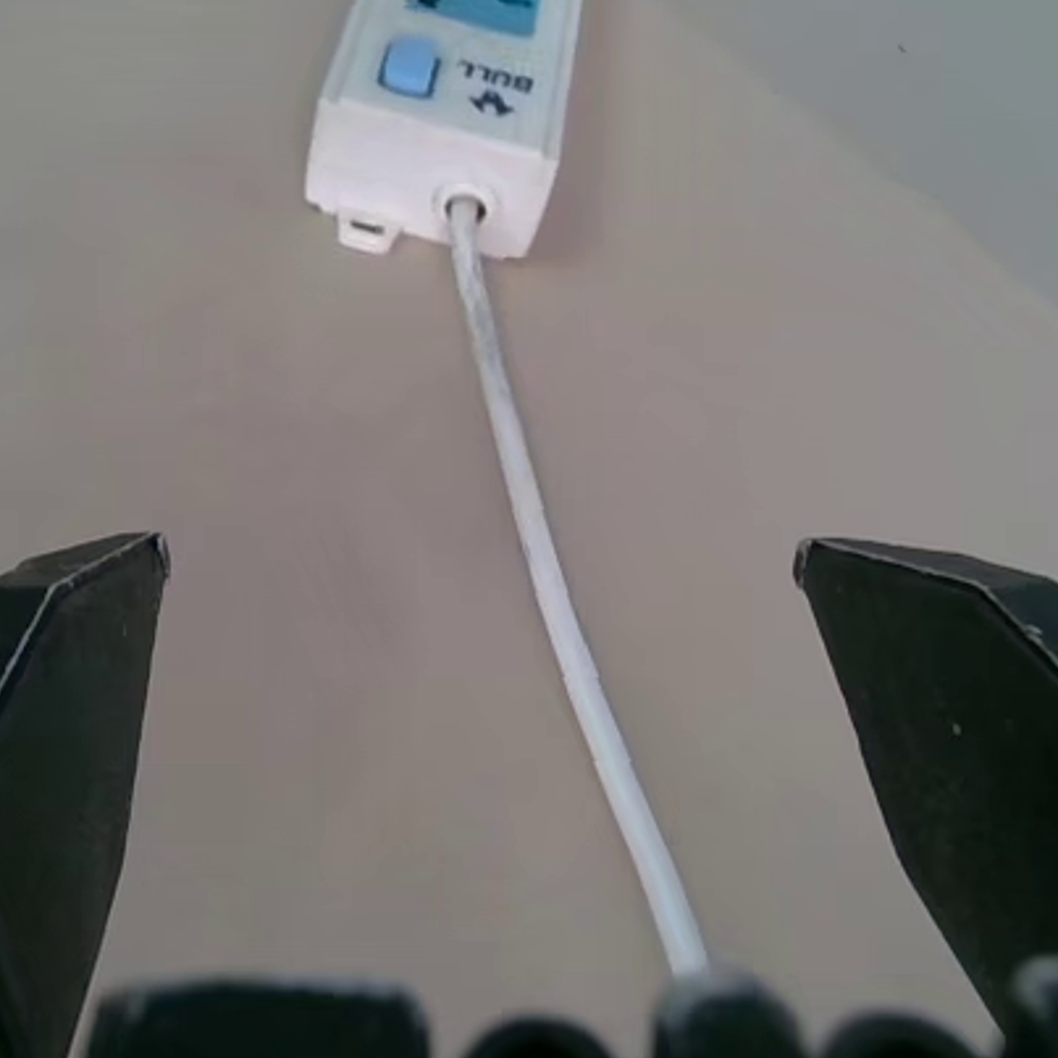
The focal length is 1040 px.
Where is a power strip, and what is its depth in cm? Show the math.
Position in the image: (444, 98)
Edges: (348, 24), (574, 58)
Size in the image = sqrt((574 - 348)^2 + (58 - 24)^2) = 229 px
True size ≈ 5.6 cm
Distance = focal length * true size / size in the image = 1040 * 5.6 / 229 = 25.4 cm
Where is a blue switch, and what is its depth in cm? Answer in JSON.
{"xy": [413, 59], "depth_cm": 23.8}
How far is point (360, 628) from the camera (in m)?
0.205
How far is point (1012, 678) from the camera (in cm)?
7.1
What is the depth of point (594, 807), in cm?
19.5
